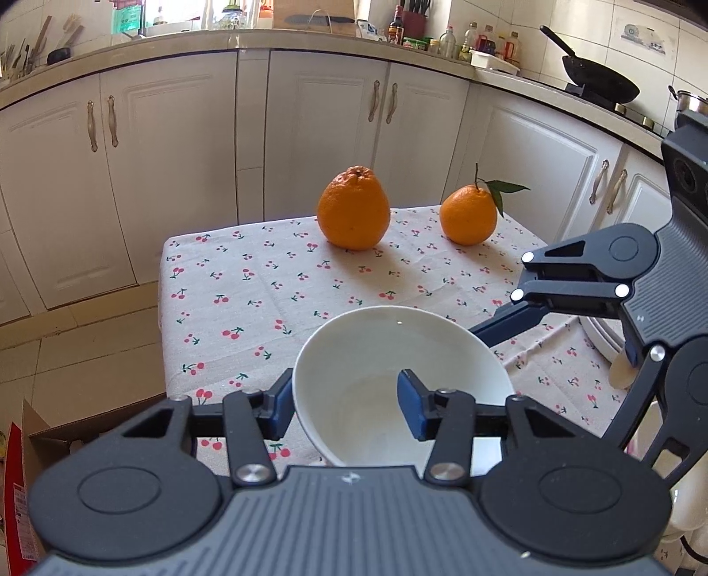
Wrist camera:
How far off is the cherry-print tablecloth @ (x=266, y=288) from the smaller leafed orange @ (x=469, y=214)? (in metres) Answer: 0.265
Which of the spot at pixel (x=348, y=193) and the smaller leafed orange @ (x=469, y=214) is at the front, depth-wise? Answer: spot at pixel (x=348, y=193)
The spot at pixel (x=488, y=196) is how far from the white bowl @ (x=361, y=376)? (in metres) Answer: 0.327
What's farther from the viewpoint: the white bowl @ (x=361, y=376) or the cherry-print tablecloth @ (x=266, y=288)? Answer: cherry-print tablecloth
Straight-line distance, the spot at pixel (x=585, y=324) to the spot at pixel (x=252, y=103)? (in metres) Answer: 0.894
